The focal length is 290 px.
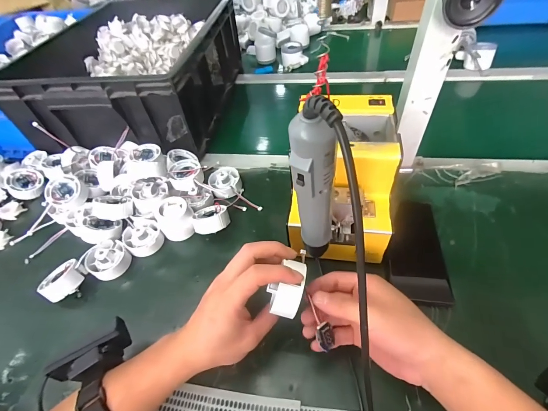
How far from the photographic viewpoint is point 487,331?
0.331 m

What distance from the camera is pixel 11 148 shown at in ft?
2.005

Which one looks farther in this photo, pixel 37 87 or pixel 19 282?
pixel 37 87

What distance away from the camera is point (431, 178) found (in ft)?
1.535

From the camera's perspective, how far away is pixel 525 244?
1.275ft

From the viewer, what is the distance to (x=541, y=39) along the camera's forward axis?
91.0cm

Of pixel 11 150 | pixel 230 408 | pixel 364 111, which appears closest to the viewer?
pixel 230 408

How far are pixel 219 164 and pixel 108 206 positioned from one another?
199mm

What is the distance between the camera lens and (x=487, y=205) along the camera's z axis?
1.410ft

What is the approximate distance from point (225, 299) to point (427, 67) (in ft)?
1.208

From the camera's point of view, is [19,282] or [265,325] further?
[19,282]

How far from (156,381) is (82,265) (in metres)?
0.221

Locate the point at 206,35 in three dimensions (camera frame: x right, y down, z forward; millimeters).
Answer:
(-132, -334, 572)

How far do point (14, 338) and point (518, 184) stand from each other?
0.747 m

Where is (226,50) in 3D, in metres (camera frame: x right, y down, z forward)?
(-0.116, -0.376, 0.708)

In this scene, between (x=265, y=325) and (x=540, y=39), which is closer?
(x=265, y=325)

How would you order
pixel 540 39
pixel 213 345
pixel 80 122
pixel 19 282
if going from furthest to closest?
pixel 540 39, pixel 80 122, pixel 19 282, pixel 213 345

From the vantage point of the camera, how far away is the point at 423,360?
0.779 ft

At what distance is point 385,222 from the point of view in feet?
1.105

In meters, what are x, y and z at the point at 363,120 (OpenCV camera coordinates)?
(0.120, -0.113, 0.382)

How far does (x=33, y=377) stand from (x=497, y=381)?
0.481 metres

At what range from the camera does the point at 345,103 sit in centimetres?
38.4

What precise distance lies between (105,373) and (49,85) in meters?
0.460
